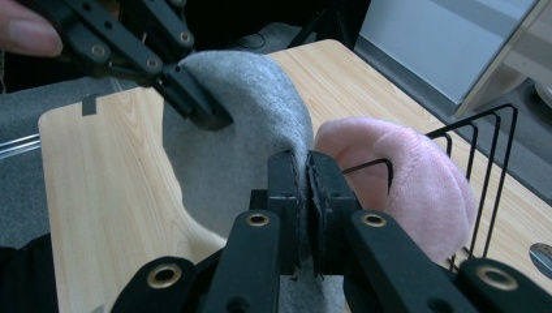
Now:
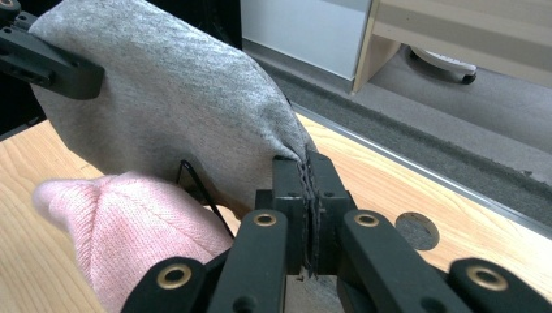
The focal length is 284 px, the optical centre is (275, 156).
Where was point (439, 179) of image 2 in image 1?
hidden
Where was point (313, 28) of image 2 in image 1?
[435, 41]
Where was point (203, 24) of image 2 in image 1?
[327, 10]
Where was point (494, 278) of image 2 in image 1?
on the gripper
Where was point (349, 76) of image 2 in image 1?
[456, 99]
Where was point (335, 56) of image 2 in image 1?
[448, 75]
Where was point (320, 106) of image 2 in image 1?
hidden
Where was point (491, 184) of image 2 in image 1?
out of view
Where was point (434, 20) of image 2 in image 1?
out of view
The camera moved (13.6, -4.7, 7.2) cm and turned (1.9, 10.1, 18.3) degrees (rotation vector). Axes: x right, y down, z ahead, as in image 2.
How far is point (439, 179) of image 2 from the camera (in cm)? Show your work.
In image 1: hidden, so can't triangulate
Depth ~ 110.0 cm
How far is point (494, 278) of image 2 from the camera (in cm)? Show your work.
In image 1: it moves with the camera, so can't triangulate
Depth ~ 5.3 cm
